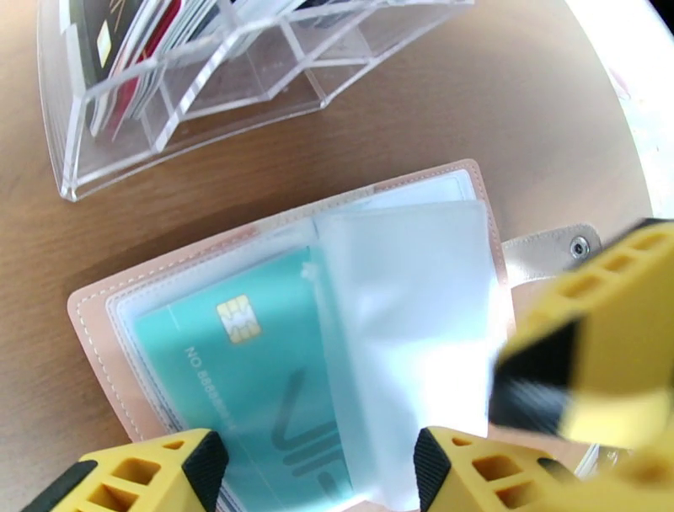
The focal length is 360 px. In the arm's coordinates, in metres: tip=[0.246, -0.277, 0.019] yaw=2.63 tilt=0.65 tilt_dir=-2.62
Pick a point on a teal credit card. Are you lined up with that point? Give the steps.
Teal credit card: at (232, 350)
Spot straight below the gripper: (316, 428)
Error right in the picture ≈ -0.024 m
Error up in the picture ≈ 0.025 m
Picture right, in the arm's axes = (cos(yaw), sin(yaw)) = (cos(2.63), sin(2.63)) = (-0.872, 0.490)
Picture up, in the arm's axes = (-sin(yaw), cos(yaw)) = (-0.490, -0.872)
Move = error right × picture right + error up × picture up = -0.024 × (-0.872, 0.490) + 0.025 × (-0.490, -0.872) = (0.009, -0.034) m
Goal = tip + move = (0.246, -0.277) + (0.009, -0.034) = (0.255, -0.311) m
Length of the move = √(0.009² + (-0.034)²) = 0.035 m
Lined up (within 0.02 m)? 0.035 ≥ 0.02, so no
